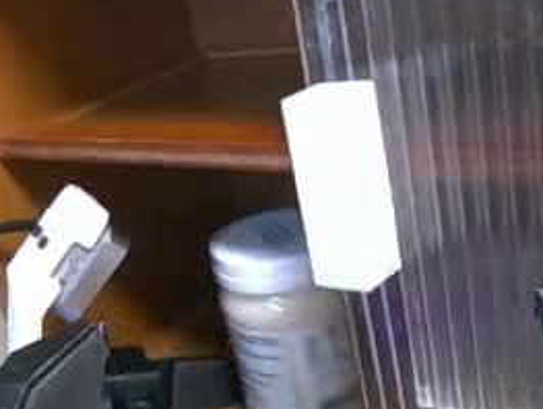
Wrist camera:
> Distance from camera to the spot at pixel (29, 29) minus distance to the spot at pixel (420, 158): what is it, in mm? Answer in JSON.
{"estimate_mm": 161}
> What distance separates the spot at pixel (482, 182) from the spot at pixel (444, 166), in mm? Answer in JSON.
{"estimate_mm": 12}
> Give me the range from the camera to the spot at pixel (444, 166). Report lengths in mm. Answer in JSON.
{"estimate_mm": 238}
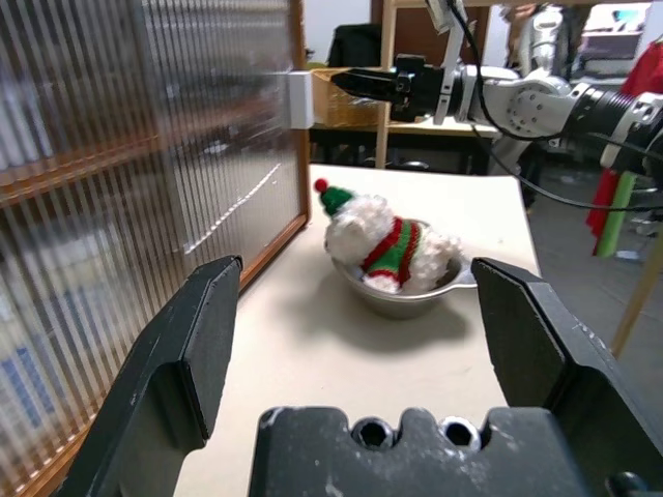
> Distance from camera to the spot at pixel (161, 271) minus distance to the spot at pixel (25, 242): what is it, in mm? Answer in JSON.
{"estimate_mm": 92}
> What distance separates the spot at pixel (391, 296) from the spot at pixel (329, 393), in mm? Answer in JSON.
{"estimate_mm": 93}
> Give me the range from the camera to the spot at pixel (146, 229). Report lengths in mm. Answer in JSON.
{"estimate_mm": 278}
